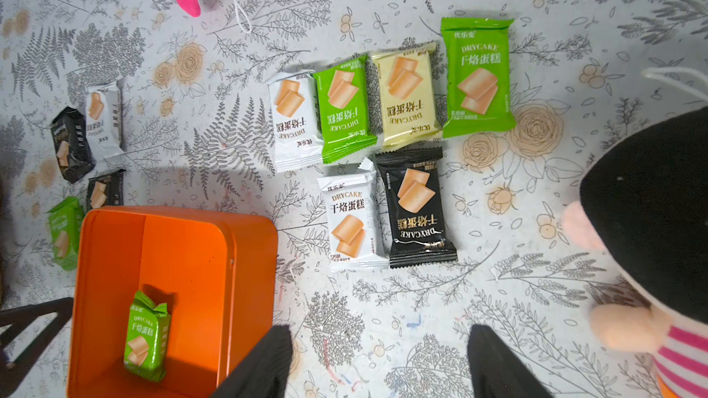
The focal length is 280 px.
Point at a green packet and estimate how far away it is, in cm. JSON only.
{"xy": [475, 38], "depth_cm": 20.9}
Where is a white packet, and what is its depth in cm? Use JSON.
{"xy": [354, 239], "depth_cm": 23.2}
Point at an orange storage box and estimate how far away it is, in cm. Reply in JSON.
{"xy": [197, 258], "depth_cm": 29.7}
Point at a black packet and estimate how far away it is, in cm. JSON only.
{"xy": [420, 241], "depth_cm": 21.6}
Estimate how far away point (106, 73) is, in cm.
36.2
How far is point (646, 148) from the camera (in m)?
0.133
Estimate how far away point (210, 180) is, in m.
0.301
